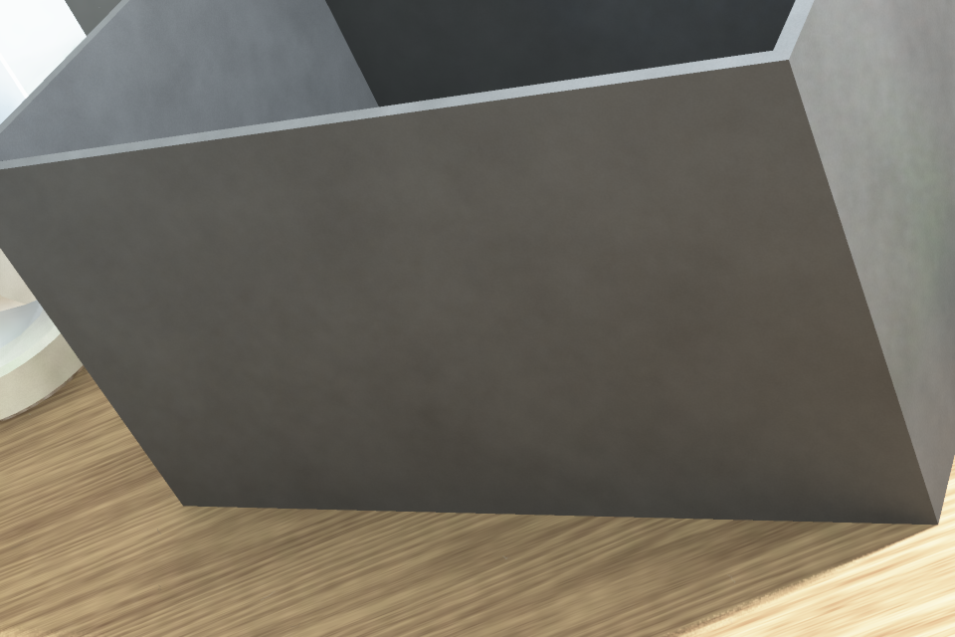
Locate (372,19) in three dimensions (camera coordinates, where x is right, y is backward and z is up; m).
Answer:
(-0.063, -0.937, 0.181)

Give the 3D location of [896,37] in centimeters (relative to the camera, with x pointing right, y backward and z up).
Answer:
(16.1, -59.6, 10.8)

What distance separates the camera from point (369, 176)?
1.977 feet

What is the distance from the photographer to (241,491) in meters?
0.794

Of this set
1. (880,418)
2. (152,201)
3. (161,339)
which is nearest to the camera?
(880,418)

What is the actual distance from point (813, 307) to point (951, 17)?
7.20 inches

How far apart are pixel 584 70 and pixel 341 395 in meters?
0.294

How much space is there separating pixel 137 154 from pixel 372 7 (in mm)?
318

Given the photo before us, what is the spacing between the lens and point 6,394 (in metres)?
0.957

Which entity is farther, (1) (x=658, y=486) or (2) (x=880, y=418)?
(1) (x=658, y=486)

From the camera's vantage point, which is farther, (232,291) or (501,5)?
(501,5)

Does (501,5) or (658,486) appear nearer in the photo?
(658,486)

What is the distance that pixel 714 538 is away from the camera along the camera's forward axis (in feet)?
2.152

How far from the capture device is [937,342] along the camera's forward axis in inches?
24.62

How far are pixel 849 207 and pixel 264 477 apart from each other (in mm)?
355

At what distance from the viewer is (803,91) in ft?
1.655

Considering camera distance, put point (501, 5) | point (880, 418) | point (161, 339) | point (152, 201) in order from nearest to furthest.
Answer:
1. point (880, 418)
2. point (152, 201)
3. point (161, 339)
4. point (501, 5)

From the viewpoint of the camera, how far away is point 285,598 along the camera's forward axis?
0.735 m

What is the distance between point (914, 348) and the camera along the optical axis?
1.962 ft

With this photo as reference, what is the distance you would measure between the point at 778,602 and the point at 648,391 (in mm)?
98

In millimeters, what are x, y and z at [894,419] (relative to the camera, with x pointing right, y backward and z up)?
(157, -584, -38)

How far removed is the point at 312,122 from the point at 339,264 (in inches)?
2.79

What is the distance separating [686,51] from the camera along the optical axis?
0.867 metres
